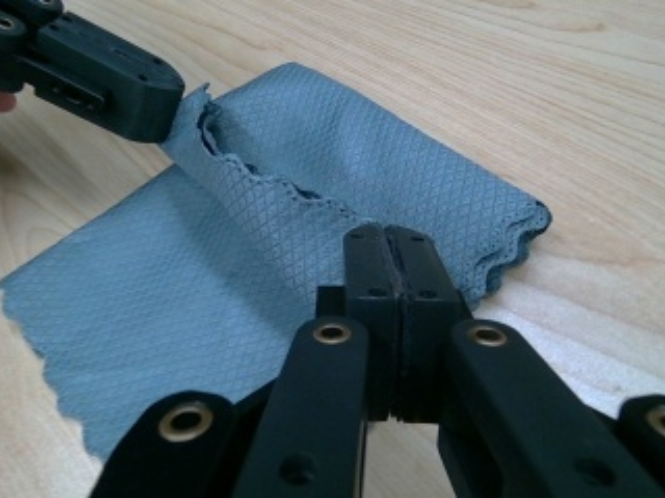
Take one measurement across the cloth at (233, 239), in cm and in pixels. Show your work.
Real size ~ 14.5 cm
Endpoints: (23, 326), (449, 150)
Size in the image = sqrt((449 - 23)**2 + (326 - 150)**2) = 461 px
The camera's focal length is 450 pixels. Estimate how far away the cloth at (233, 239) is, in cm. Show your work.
Depth = focal length * real size / size in the image = 450 * 14.5 / 461 = 14.2 cm
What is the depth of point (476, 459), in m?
0.065
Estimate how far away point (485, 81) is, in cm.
18.3
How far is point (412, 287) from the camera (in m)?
0.077
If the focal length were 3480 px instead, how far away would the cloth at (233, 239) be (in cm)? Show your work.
Depth = focal length * real size / size in the image = 3480 * 14.5 / 461 = 109.5 cm
